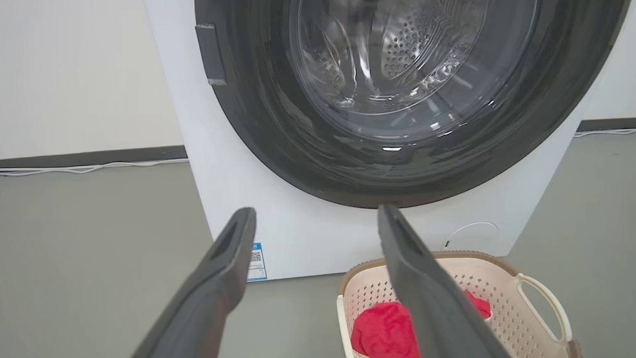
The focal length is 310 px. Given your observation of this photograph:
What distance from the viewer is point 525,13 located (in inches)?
17.13

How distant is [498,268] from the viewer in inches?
22.31

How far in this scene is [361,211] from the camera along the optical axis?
2.021 feet

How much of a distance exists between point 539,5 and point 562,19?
0.121 feet

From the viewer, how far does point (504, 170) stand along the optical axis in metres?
0.513

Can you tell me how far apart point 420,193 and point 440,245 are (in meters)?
0.205

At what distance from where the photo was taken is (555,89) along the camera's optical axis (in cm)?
44.0

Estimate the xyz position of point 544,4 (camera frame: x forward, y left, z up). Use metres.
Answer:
(0.418, -0.315, 0.243)

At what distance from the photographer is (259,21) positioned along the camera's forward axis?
0.389 meters

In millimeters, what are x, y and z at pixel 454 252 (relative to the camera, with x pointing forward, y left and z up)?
(580, -262, -142)

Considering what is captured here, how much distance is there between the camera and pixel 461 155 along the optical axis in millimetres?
520

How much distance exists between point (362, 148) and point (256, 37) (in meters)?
0.237

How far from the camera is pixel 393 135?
1.757 feet

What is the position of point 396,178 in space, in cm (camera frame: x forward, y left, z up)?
(53.5, -13.8, 0.1)

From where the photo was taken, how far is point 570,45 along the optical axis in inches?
16.22
